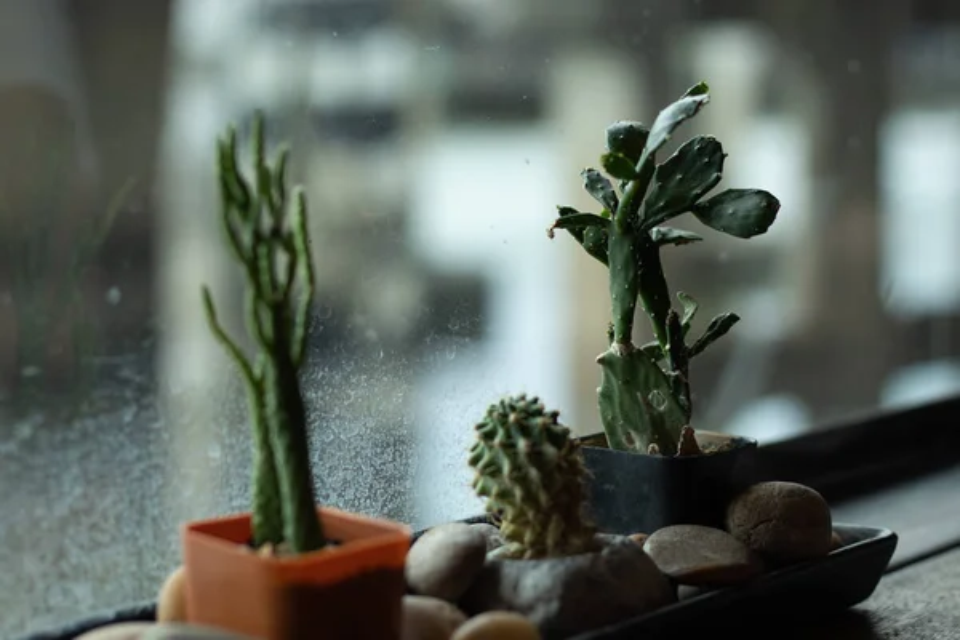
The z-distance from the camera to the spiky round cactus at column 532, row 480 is 61 cm.
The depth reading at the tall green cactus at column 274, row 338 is 55 cm.
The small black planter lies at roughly 66 cm from the camera.
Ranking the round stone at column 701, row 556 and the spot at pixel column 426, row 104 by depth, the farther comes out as the spot at pixel column 426, row 104.
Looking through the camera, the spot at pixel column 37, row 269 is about 61 cm away.
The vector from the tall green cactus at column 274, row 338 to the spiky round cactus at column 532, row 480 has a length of 11 cm.
